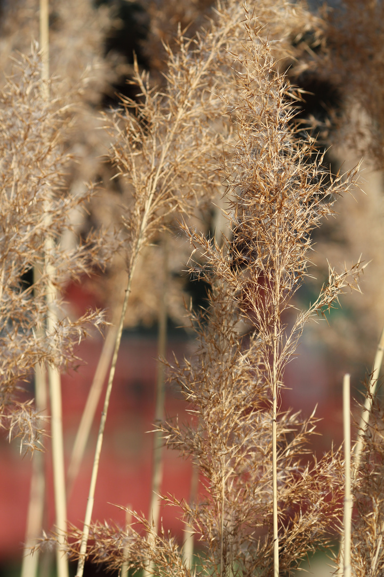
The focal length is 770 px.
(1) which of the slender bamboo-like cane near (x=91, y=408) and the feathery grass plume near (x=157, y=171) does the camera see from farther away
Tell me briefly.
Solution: the slender bamboo-like cane
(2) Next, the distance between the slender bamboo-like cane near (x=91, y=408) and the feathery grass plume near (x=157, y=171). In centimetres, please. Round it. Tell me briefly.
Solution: Roughly 51 centimeters in a straight line.
